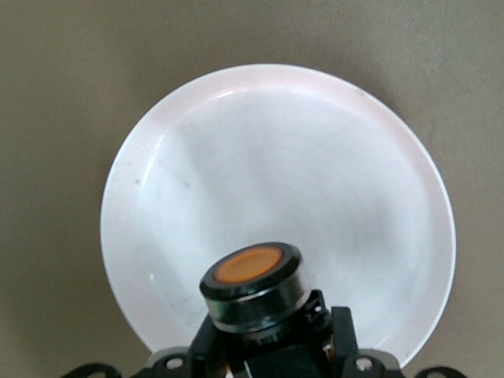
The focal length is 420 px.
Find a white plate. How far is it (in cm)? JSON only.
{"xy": [258, 153], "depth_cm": 22.4}
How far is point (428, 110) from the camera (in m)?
0.21
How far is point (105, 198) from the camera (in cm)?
22.6
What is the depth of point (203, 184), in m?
0.23
